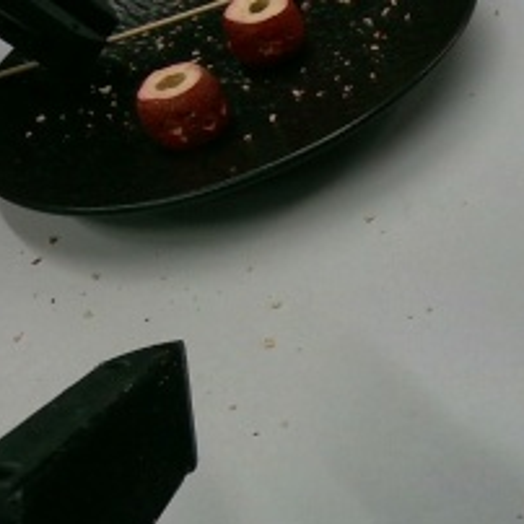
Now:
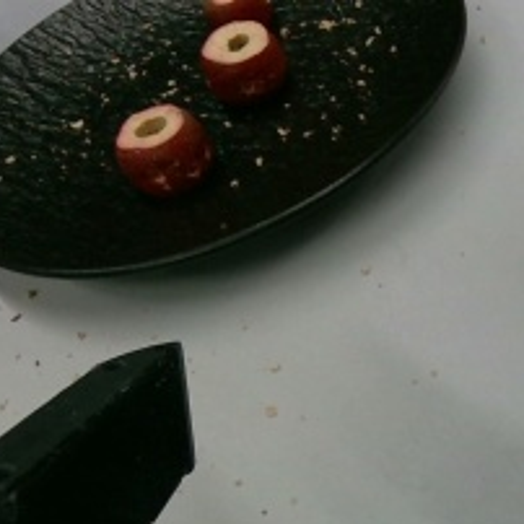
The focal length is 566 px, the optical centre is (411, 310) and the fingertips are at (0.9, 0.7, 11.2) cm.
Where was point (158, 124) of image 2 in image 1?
[177, 79]
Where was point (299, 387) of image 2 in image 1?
[299, 321]
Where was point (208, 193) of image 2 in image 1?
[222, 146]
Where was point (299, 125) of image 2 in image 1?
[313, 87]
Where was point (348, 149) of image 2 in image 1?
[357, 102]
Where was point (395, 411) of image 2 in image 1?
[391, 343]
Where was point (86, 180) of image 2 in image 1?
[110, 138]
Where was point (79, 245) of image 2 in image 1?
[96, 188]
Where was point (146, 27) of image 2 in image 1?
[175, 4]
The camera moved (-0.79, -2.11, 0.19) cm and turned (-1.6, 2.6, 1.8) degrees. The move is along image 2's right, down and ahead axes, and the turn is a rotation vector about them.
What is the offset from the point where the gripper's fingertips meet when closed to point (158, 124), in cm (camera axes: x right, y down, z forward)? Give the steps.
Match in image 1: (177, 79)
Lens distortion: small
Corrected for the turn = (177, 79) rotated by (1.6, -2.6, -1.8) degrees = (136, 64)
Disparity in y = 64 - 124 = -60 px
Pixels from centre = 64 - 310 = -246 px
Depth = (focal length · move down - pixels from centre · move ahead) / disparity = (566 · (-2.11) - (-246) · 0.19) / (-60) = (-1194.26 - (-46.74)) / (-60) = -1147.52 / (-60) = 19.1 cm
Right of the camera = (x - centre x) · depth / focal length = (158 - 411) · 19.1 / 566 = -8.5 cm
Down from the camera = (y - centre y) · depth / focal length = (124 - 310) · 19.1 / 566 = -6.3 cm
From the fingertips = (right, down, depth) - fingertips = (-8.5, -6.3, 19.1) - (0.9, 0.7, 11.2) = (-9.4, -7.0, 7.9) cm
Between the fingers? no
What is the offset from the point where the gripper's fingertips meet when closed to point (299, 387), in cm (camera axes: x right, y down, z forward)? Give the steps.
Match in image 1: (299, 321)
Lens distortion: small
Corrected for the turn = (299, 321) rotated by (1.6, -2.6, -1.8) degrees = (272, 309)
Disparity in y = 309 - 387 = -78 px
Pixels from centre = 309 - 310 = -1 px
Depth = (focal length · move down - pixels from centre · move ahead) / disparity = (566 · (-2.11) - (-1) · 0.19) / (-78) = (-1194.26 - (-0.19)) / (-78) = -1194.07 / (-78) = 15.3 cm
Right of the camera = (x - centre x) · depth / focal length = (299 - 411) · 15.3 / 566 = -3.0 cm
Down from the camera = (y - centre y) · depth / focal length = (387 - 310) · 15.3 / 566 = 2.1 cm
From the fingertips = (right, down, depth) - fingertips = (-3.0, 2.1, 15.3) - (0.9, 0.7, 11.2) = (-3.9, 1.4, 4.1) cm
Between the fingers? no
